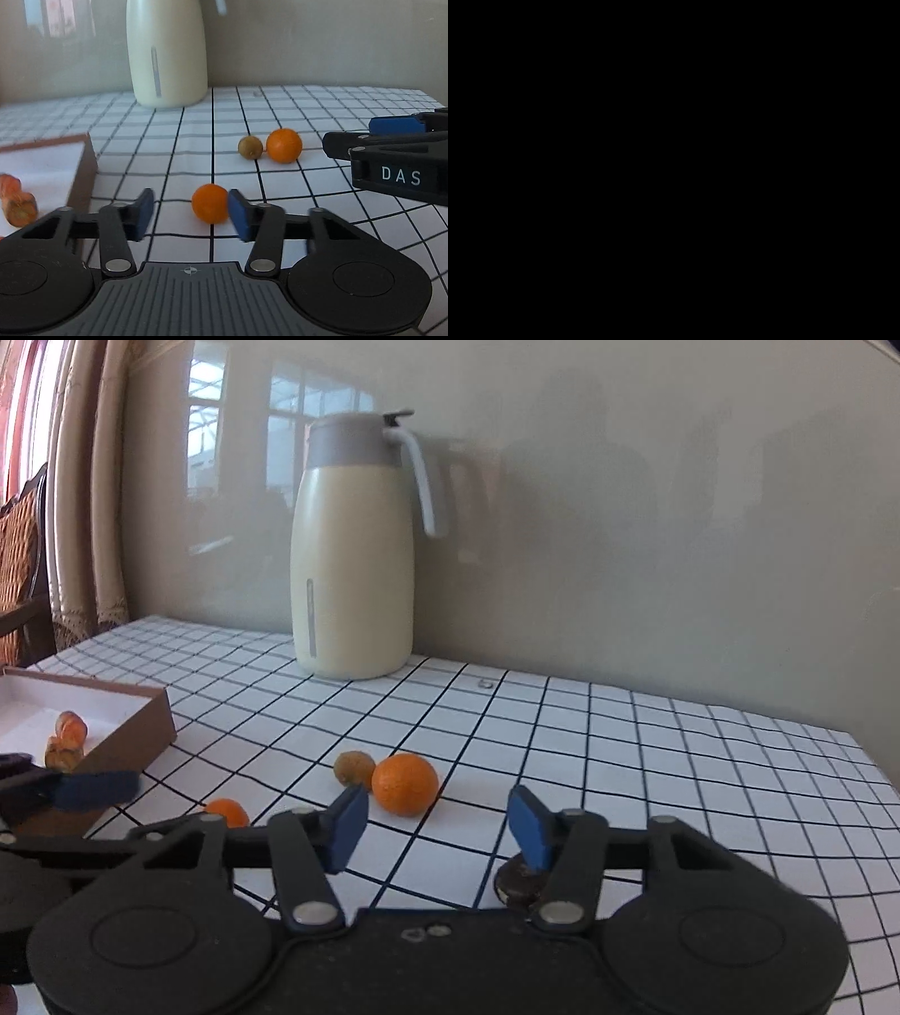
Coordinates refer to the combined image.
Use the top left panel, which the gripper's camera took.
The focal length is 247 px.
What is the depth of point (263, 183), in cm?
23.1
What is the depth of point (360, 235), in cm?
6.5
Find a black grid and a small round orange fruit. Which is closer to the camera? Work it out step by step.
Black grid: at (306, 105), depth: about 38.7 cm
Small round orange fruit: at (210, 203), depth: about 18.5 cm
Compare the depths: 18.5 < 38.7
Closer to the camera: small round orange fruit
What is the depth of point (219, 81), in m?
0.50
